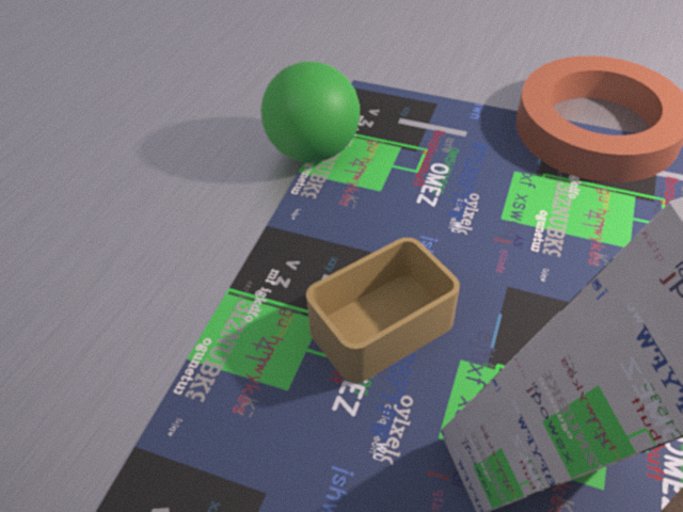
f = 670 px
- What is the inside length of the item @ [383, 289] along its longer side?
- 6.8 centimetres
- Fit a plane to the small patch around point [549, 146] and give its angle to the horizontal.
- 90 deg
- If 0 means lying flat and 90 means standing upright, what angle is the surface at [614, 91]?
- 90 deg
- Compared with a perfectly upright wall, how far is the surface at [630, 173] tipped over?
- 0 deg
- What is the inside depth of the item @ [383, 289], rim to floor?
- 3.0 centimetres
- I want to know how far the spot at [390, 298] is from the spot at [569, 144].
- 16.5 centimetres
